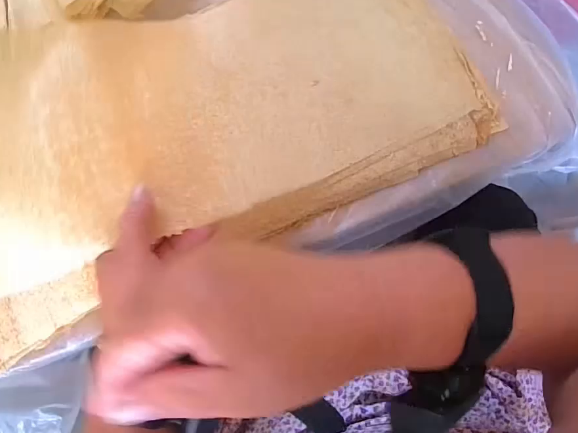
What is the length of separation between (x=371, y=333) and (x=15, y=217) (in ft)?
0.988

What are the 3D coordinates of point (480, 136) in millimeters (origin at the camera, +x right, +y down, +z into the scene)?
(223, -98, 428)

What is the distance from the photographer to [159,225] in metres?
0.332

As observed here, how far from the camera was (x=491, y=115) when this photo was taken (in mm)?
431

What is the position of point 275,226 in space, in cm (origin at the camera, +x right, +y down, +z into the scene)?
(-1.3, 1.0, 40.0)

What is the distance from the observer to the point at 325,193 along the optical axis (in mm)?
402

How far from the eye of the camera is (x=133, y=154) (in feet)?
1.143

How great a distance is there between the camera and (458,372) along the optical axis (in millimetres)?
185

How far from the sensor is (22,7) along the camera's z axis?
530 millimetres

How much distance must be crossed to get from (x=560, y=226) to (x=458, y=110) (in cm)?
39.5

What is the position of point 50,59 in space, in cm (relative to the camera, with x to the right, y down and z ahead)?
(-23.9, -17.1, 34.0)

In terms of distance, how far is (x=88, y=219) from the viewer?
0.305 m

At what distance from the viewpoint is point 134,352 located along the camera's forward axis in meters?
0.155

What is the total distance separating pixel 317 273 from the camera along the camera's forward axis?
174mm
